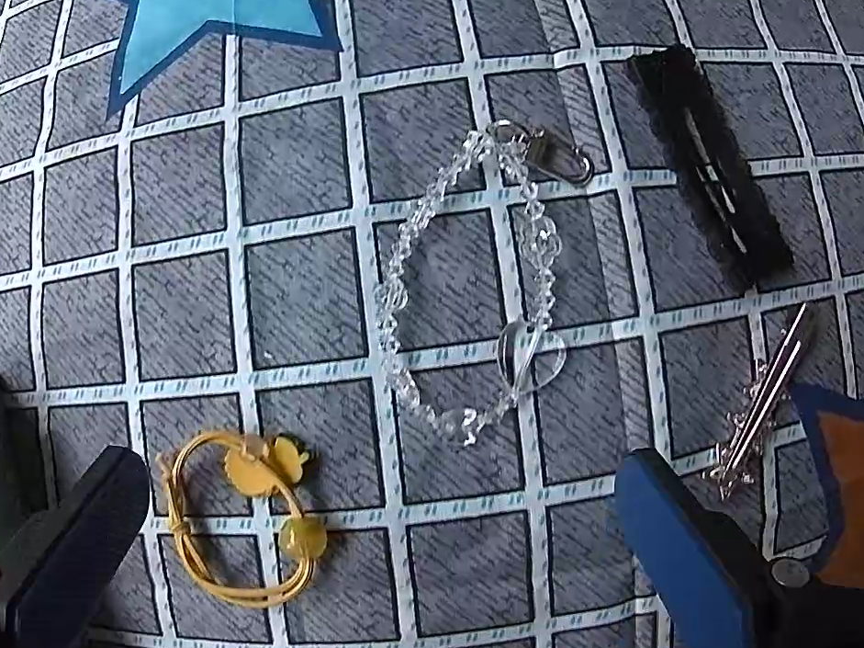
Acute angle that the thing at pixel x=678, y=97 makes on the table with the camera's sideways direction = 70 deg
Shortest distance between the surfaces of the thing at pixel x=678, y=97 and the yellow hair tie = 13.4 centimeters
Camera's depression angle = 85 deg
